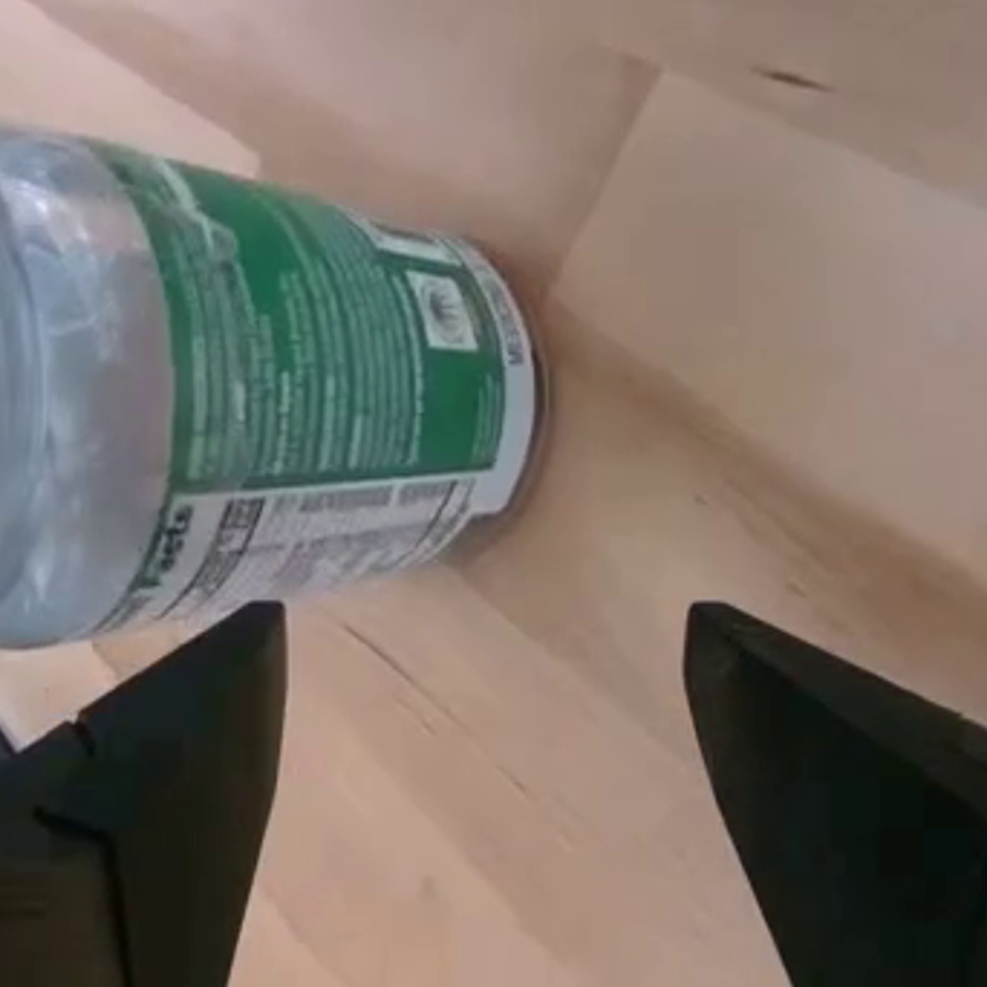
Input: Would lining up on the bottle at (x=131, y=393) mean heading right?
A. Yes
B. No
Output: B. No
